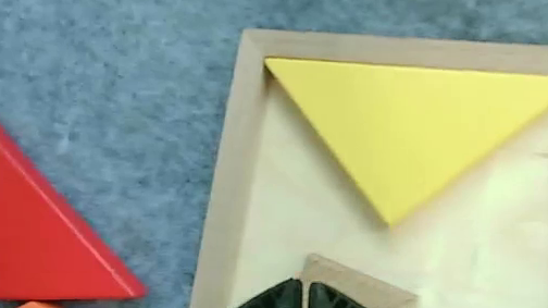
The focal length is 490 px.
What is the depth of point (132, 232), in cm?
17.3
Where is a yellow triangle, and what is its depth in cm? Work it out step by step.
Location: (412, 136)
Endpoints: (414, 207), (423, 67)
Apparent size = √((423 − 414)² + (207 − 67)²) = 140 px
Real size ≈ 4.3 cm
Depth = focal length × real size / apparent size = 490 × 4.3 / 140 = 15.1 cm
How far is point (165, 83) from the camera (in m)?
0.178
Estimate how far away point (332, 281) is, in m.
0.151
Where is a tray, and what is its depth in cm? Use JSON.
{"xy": [226, 212], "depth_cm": 15.7}
